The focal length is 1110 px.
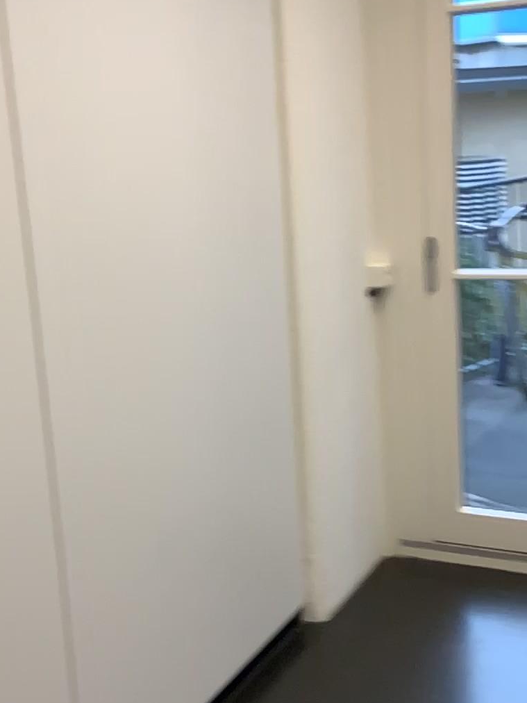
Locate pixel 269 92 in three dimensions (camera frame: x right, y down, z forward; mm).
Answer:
(16, -679, 2931)

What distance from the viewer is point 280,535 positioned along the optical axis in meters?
3.13

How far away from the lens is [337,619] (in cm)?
330

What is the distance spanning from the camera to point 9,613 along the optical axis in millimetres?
2050

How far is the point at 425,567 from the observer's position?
3616mm

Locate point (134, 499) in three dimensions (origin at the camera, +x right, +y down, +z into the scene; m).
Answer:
(-0.28, 0.33, 2.44)

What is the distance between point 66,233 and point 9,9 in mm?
429

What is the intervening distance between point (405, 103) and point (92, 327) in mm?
1580

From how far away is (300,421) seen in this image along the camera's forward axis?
3146 mm

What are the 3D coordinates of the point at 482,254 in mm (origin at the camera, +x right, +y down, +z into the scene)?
(699, -308, 3562)

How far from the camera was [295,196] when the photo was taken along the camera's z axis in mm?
3043

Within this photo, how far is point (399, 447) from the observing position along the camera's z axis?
3.62 metres

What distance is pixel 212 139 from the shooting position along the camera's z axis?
106 inches

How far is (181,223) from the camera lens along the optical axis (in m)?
2.56
